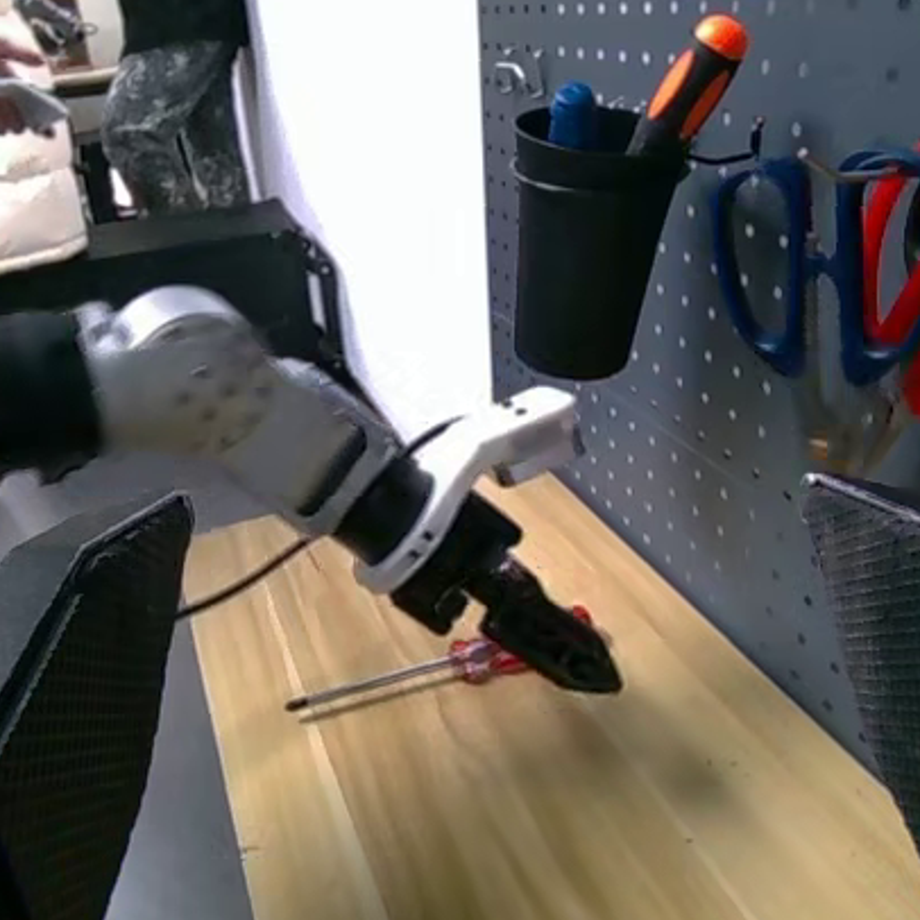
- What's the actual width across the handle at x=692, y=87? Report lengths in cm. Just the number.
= 2.4
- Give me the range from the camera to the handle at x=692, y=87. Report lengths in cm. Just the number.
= 35.3
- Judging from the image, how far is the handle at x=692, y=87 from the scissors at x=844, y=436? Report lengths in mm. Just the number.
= 162
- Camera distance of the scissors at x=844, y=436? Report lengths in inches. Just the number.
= 15.4
